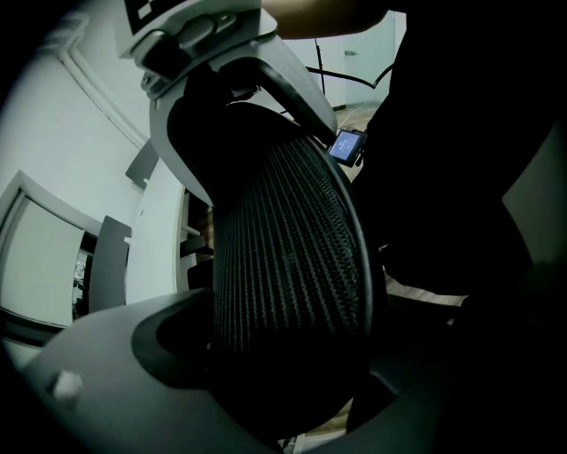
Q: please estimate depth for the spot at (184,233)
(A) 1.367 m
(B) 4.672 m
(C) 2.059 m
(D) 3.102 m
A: A
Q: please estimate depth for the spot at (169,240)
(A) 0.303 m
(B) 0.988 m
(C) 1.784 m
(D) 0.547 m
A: D
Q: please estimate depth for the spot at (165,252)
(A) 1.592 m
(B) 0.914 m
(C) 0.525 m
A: C
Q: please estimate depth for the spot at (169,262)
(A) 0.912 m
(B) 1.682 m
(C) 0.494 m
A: C
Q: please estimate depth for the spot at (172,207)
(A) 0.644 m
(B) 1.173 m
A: A
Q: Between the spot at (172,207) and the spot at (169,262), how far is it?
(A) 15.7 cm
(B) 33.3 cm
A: B
